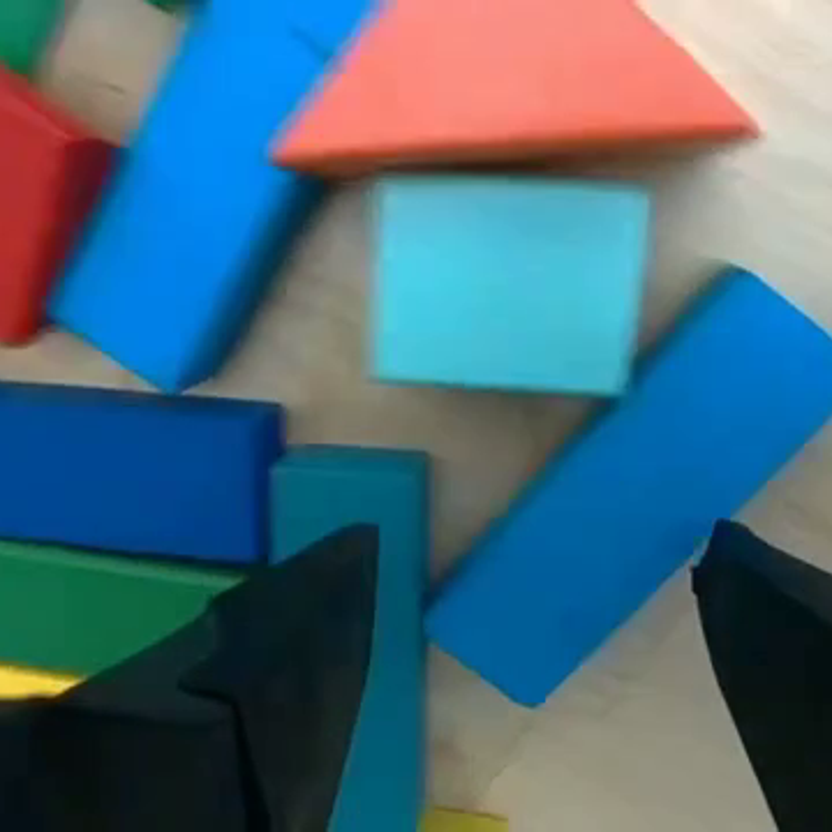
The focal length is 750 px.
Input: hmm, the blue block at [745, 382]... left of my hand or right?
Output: Right.
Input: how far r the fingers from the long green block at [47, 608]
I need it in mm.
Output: 92 mm.
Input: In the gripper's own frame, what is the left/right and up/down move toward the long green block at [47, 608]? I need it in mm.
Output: 88 mm to the left; 23 mm down.
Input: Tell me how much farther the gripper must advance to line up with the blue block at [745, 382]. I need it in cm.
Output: 0.7 cm.
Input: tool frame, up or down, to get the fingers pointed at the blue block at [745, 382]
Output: Up.
